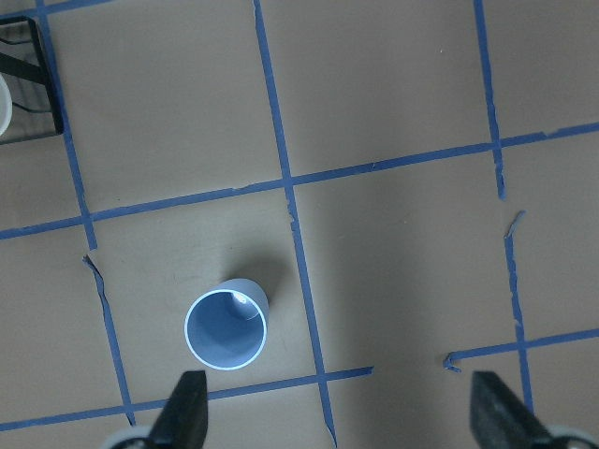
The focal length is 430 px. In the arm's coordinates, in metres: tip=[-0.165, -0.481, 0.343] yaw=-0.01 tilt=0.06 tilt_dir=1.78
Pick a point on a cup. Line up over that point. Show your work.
Cup: pixel (226, 327)
Going straight down, the gripper lands at: (319, 259)
Error right in the picture ≈ -0.107 m
Error up in the picture ≈ -0.072 m
Picture right, in the arm's axes = (cos(yaw), sin(yaw)) = (cos(-0.01), sin(-0.01)) = (1.000, -0.010)
Picture up, in the arm's axes = (-sin(yaw), cos(yaw)) = (0.010, 1.000)
Move = error right * picture right + error up * picture up = -0.107 * (1.000, -0.010) + (-0.072) * (0.010, 1.000) = (-0.108, -0.071) m
New position = tip + move = (-0.165, -0.481) + (-0.108, -0.071) = (-0.273, -0.552) m
Distance to move = sqrt((-0.108)^2 + (-0.071)^2) = 0.129 m
Lined up before the move (within 0.02 m)? 0.129 >= 0.02, so no
